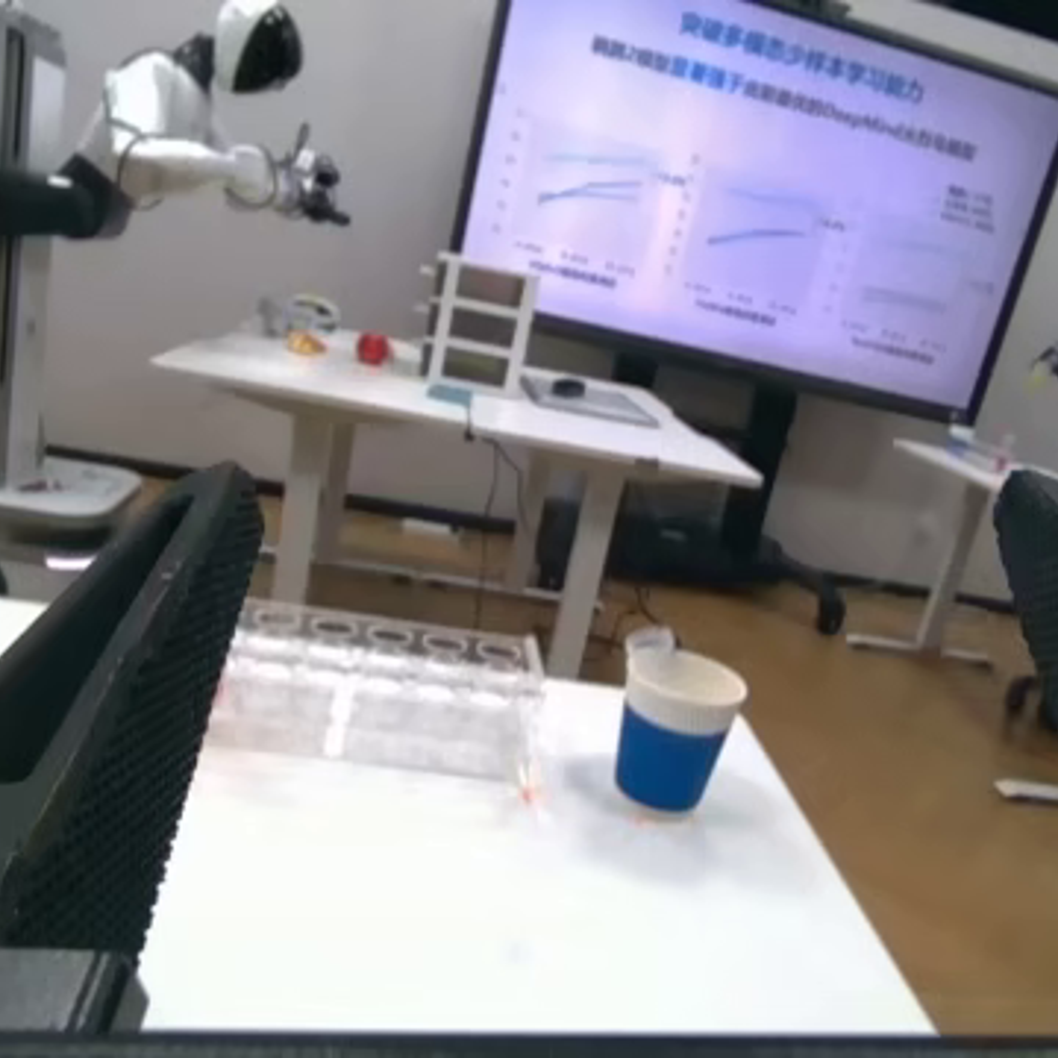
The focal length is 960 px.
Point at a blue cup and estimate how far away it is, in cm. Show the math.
Pixel: (686, 692)
Opposite edges: (669, 813), (691, 652)
Apparent size = √((691 − 669)² + (813 − 652)²) = 162 px
Actual size ≈ 10.7 cm
Depth = focal length × actual size ÷ apparent size = 960 × 10.7 ÷ 162 = 63.4 cm
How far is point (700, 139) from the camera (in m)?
3.044
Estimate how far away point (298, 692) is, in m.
0.604
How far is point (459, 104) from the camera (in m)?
3.218
